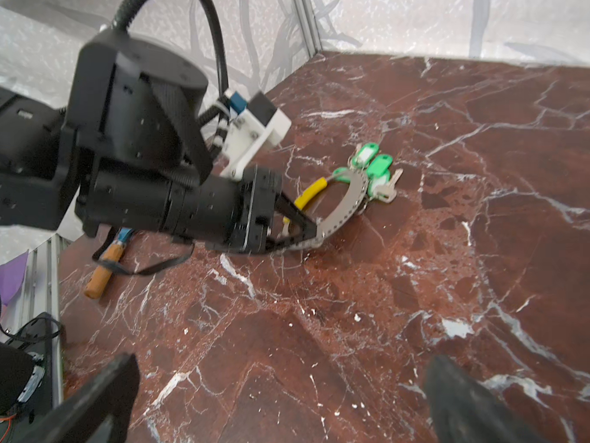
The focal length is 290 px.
Q: Robot, is the key at (385, 191) under 50 cm from your finger tips?
[1] No
[2] Yes
A: 2
